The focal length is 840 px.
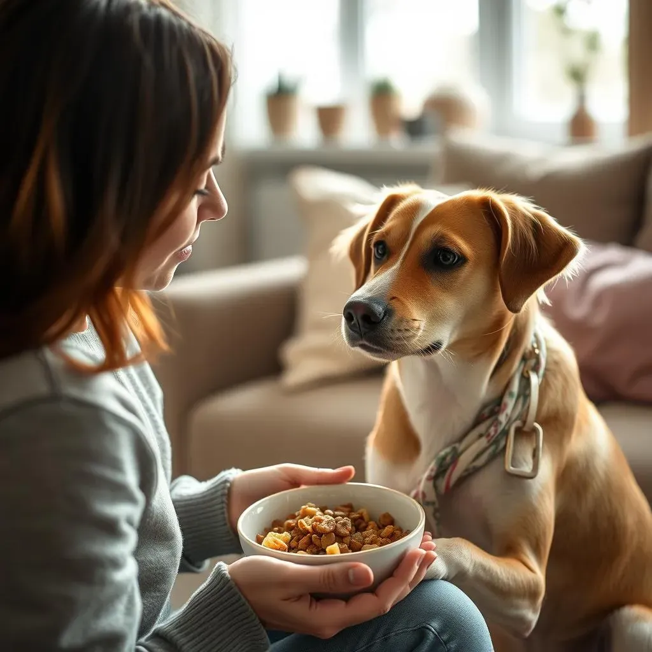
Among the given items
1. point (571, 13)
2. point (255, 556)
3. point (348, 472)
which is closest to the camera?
point (255, 556)

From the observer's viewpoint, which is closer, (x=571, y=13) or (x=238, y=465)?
(x=238, y=465)

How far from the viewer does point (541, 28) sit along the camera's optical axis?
291 centimetres

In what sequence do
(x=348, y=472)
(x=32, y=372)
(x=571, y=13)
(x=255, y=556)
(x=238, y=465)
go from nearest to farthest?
(x=32, y=372) < (x=255, y=556) < (x=348, y=472) < (x=238, y=465) < (x=571, y=13)

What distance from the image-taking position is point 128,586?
2.35ft

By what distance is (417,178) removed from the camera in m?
2.83

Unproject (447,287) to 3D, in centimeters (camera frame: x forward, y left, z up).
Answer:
(116, -17, 5)

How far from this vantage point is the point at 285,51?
334 cm

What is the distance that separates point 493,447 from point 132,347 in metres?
0.50

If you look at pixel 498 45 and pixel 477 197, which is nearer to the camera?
pixel 477 197

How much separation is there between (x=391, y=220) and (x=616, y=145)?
1.23 meters

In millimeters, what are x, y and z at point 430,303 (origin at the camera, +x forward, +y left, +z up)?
(1137, -141, 31)

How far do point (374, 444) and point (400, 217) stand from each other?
350 millimetres

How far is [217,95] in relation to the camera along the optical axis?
78 centimetres

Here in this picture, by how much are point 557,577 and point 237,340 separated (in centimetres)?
109

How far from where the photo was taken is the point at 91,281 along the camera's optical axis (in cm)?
72

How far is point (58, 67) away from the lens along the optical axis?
0.70 meters

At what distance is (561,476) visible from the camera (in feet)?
3.88

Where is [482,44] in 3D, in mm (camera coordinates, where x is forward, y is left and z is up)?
(2992, -556, 1002)

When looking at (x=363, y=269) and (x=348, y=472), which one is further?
(x=363, y=269)

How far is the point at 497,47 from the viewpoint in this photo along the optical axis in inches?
117

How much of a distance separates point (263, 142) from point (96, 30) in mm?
2562

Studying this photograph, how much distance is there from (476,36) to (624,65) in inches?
21.7
